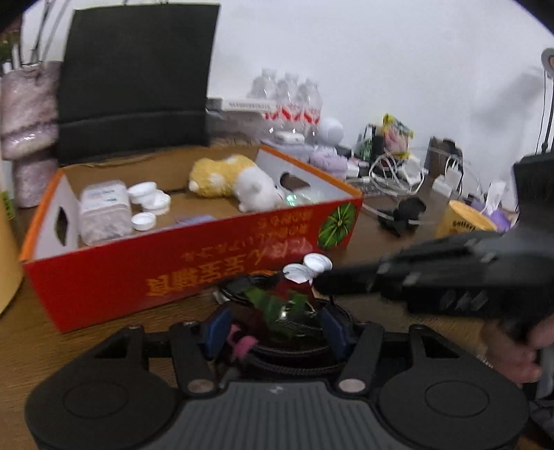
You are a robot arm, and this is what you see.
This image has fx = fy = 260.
(1) Of the two, the red cardboard box at (x=242, y=267) and the point at (x=469, y=181), which one is farther back? Reply in plain English.
Solution: Probably the point at (x=469, y=181).
(2) What's the distance from my viewpoint to the yellow mug at (x=464, y=225)? Reply in plain English.
Solution: 11.2 inches, roughly.
(3) Find which of the point at (x=95, y=316) and the point at (x=219, y=278) lies farther from the camera. Reply in plain English.
Solution: My answer is the point at (x=219, y=278).
